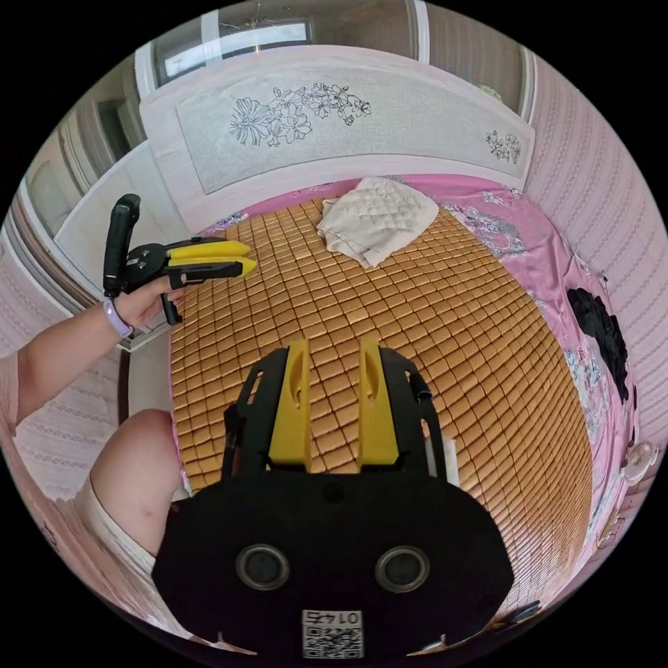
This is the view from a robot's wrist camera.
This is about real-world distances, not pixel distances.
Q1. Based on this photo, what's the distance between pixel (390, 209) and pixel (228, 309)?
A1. Somewhere around 0.485 metres.

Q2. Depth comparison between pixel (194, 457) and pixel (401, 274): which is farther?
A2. Pixel (401, 274) is the more distant one.

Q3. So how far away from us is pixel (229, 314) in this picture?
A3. It's roughly 0.373 metres from the lens.

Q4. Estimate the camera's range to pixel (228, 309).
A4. Somewhere near 0.378 metres.

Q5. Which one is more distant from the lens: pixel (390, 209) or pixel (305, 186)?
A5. The farther one is pixel (305, 186).

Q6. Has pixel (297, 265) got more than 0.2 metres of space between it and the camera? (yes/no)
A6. Yes.

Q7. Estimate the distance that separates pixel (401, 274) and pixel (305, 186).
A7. It comes to 0.511 metres.

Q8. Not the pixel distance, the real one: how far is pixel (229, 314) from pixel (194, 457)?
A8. approx 0.283 metres

